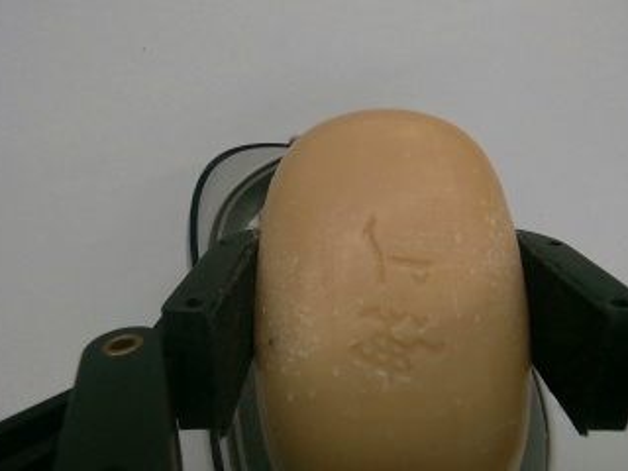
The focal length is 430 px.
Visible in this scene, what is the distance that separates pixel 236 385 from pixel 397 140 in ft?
0.187

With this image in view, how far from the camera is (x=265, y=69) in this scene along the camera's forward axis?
0.726 ft

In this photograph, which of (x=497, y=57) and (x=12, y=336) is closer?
(x=12, y=336)

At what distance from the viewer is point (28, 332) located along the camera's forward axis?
0.169 metres

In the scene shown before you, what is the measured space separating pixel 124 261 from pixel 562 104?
218mm

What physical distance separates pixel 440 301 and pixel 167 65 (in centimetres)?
20.6

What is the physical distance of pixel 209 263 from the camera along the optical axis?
84 millimetres

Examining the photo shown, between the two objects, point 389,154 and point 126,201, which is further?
point 126,201

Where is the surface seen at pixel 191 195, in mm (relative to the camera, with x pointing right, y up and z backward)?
(-54, 18, -192)

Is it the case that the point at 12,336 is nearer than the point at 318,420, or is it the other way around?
the point at 318,420

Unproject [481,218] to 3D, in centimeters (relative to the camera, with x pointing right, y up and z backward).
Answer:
(3.2, 0.3, -8.0)

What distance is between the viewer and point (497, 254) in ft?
0.258

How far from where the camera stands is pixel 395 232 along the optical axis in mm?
77

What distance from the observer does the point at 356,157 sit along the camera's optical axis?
8.6cm

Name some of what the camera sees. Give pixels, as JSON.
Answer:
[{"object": "clear dish", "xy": [238, 193]}]

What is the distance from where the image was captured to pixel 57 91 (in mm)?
220

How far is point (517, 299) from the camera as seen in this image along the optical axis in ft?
0.259

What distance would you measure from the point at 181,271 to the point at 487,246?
0.131 meters
